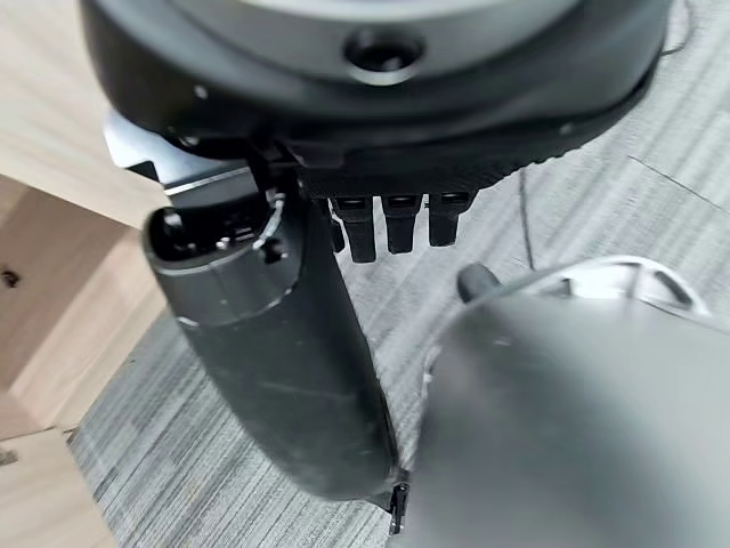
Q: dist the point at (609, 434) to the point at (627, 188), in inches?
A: Approximately 25 in.
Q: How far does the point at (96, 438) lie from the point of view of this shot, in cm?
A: Approximately 62 cm.
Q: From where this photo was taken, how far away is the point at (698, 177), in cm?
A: Approximately 57 cm.
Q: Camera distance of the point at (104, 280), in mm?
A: Approximately 611 mm.
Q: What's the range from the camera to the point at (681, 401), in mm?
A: Approximately 106 mm.
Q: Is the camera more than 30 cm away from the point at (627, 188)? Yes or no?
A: Yes.
